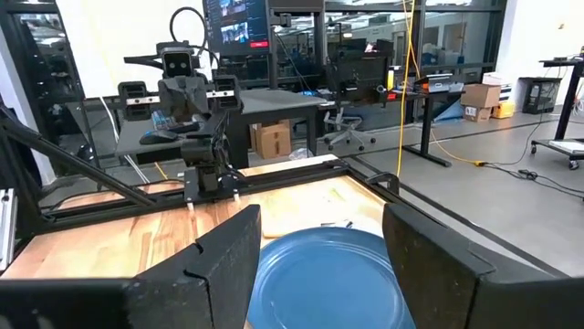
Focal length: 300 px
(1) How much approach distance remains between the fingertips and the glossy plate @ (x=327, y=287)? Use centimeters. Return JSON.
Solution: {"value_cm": 24.3}
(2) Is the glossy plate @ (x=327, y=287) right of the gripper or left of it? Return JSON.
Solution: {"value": "right"}
